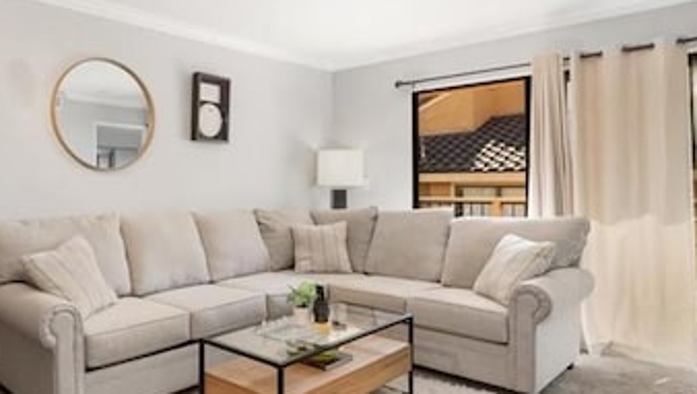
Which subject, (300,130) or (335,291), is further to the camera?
(300,130)

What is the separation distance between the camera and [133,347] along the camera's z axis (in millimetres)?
2387

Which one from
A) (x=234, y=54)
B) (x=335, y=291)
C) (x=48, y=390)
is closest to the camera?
(x=48, y=390)

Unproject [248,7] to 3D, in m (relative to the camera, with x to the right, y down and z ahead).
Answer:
(-0.70, -1.30, 3.52)

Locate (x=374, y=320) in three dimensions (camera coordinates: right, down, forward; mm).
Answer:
(104, 631, 2803)

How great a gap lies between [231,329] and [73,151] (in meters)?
1.51

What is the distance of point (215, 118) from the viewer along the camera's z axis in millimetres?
4059

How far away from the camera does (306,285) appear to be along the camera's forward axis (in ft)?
8.71

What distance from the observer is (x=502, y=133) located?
4724 mm

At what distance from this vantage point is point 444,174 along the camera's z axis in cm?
492

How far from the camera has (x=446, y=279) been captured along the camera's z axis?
362cm

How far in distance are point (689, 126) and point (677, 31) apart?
623 mm

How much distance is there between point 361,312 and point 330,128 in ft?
8.83

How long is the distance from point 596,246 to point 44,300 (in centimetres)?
346

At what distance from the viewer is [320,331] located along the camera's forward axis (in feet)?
8.26

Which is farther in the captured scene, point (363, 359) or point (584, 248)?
point (584, 248)

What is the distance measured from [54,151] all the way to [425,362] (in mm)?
2555

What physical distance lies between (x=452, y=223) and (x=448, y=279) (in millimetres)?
430

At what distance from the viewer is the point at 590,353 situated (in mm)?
3827

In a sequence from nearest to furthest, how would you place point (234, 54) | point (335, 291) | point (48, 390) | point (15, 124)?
point (48, 390)
point (15, 124)
point (335, 291)
point (234, 54)

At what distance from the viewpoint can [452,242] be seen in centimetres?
371

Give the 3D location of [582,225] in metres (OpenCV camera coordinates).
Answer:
(1.35, 0.17, 3.50)

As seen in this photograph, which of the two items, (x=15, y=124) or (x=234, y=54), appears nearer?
(x=15, y=124)
